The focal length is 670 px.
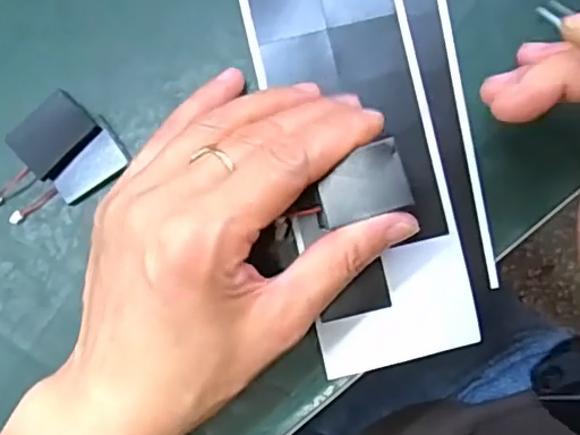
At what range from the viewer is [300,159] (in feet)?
0.731

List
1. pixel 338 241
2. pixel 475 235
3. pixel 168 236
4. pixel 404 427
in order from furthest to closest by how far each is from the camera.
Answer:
pixel 404 427
pixel 475 235
pixel 338 241
pixel 168 236

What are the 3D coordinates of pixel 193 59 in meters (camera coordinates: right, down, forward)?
(-0.040, -0.065, 0.285)

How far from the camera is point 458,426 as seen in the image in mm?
389

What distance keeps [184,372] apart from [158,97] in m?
0.120

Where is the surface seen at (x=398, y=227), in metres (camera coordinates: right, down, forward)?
(0.038, 0.003, 0.235)

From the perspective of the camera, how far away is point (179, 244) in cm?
20.9

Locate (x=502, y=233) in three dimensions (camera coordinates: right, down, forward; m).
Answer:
(0.090, 0.007, 0.279)

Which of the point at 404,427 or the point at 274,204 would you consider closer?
the point at 274,204

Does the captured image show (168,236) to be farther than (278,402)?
No

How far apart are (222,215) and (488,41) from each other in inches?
5.70

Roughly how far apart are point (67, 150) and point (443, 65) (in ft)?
0.519

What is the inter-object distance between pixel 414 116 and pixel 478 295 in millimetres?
80

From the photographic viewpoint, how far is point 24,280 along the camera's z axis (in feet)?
0.932

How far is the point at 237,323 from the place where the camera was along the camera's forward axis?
0.226 metres

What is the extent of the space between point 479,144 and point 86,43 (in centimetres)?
16.8

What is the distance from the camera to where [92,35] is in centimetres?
28.7

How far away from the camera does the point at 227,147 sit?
0.237 meters

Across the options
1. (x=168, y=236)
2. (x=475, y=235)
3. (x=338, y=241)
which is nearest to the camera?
(x=168, y=236)

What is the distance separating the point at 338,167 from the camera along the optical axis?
0.236 meters

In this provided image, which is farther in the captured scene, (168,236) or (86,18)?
(86,18)

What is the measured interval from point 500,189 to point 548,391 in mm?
91

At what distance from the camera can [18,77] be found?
28.9 cm
